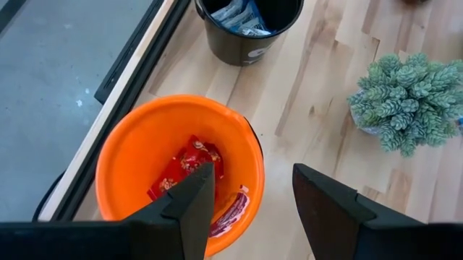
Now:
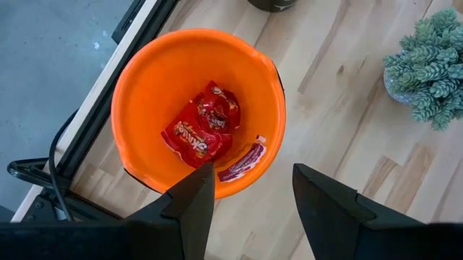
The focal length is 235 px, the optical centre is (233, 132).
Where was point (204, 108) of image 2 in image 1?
[187, 163]
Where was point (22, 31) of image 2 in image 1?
[3, 97]
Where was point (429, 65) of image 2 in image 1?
[385, 102]
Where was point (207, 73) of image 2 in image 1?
[187, 130]
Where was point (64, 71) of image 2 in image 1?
[47, 131]
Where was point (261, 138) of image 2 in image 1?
[244, 188]
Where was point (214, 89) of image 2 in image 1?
[196, 143]
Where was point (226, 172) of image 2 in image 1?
[214, 226]
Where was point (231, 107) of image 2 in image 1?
[214, 158]
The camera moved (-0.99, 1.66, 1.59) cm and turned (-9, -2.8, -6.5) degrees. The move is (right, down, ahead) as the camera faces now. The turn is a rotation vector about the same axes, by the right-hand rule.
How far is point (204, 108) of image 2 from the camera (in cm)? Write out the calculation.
Same point in image 1: (187, 163)
Lens distortion: small
Without the rotation = (187, 163) rotated by (9, 2.8, 6.5) degrees = (198, 121)
Parallax in y = 121 - 108 = 13 px
Pixels from centre = 121 - 132 = -11 px
Depth = (focal length * move down - pixels from centre * move ahead) / parallax = (235 * 1.66 - (-11) * 1.59) / 13 = (390.1 - (-17.49)) / 13 = 407.59 / 13 = 31.4 cm
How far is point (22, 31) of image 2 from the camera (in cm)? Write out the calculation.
Same point in image 1: (3, 97)
Lens distortion: small
Without the rotation = (3, 97) rotated by (9, 2.8, 6.5) degrees = (22, 35)
Parallax in y = 35 - 31 = 4 px, too small to triangulate
Estimated depth ≈ 111.5 cm
